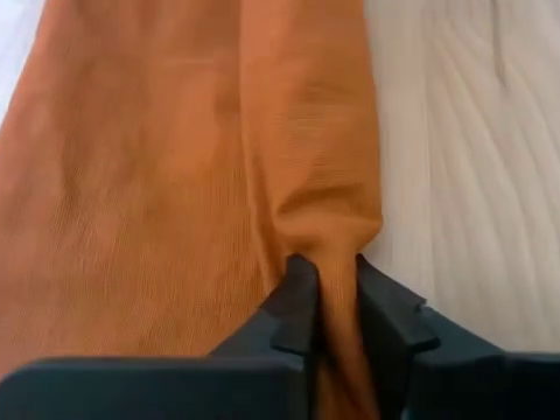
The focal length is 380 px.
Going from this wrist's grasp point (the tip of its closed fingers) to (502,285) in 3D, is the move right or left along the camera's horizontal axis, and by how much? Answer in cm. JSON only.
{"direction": "right", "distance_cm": 4.2}

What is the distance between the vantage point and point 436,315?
0.069 metres

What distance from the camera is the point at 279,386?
0.038m

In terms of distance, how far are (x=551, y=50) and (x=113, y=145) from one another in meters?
0.141

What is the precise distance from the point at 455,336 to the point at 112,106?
129 mm

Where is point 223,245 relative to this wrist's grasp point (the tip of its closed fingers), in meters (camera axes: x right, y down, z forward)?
(-0.031, -0.009, 0.006)

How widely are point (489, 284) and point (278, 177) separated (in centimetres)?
6.3

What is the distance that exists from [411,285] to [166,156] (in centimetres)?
8.7

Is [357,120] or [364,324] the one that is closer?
[364,324]

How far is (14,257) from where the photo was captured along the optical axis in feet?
0.390

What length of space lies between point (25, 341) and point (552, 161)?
0.513 feet

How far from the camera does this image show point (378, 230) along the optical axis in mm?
105

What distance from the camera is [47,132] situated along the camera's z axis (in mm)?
131

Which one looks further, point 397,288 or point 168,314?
point 168,314

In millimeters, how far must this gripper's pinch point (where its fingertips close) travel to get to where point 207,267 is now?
36

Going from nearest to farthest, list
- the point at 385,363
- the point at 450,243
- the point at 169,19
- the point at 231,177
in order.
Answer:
the point at 385,363 < the point at 450,243 < the point at 231,177 < the point at 169,19

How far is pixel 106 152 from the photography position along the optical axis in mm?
130

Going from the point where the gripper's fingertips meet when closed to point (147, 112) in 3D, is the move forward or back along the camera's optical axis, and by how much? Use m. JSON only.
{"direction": "forward", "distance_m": 0.026}

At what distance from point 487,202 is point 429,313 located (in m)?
0.046

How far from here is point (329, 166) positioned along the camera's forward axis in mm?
109

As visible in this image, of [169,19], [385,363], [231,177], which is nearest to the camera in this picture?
[385,363]

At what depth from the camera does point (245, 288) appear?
0.359ft

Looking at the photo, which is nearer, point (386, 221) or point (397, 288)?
point (397, 288)

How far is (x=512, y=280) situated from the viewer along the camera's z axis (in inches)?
3.62

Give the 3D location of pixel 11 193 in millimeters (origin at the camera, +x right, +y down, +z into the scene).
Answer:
(-88, -6, 125)

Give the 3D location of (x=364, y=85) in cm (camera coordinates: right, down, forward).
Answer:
(2.7, -3.9, 11.9)

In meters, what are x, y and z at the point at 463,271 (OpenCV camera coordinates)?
(0.047, 0.016, 0.095)
